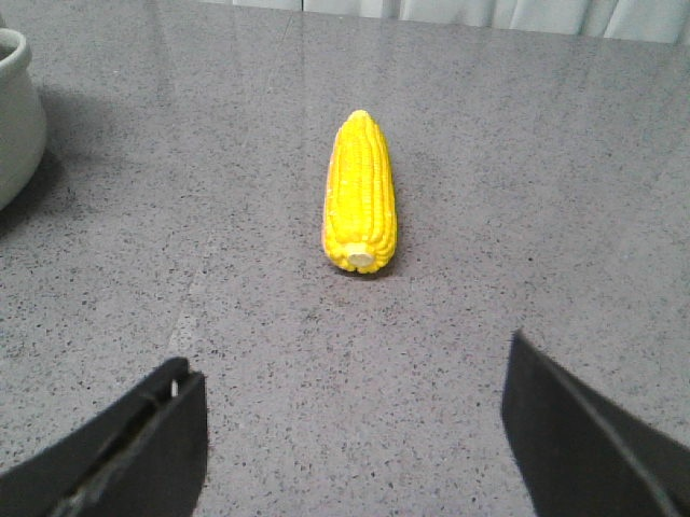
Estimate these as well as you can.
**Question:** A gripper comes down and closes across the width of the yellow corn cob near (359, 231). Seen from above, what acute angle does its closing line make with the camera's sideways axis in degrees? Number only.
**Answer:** 4

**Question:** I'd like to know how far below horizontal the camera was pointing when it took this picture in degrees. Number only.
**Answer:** 46

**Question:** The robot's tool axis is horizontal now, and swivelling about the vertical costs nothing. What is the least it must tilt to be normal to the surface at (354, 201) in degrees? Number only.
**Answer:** 82

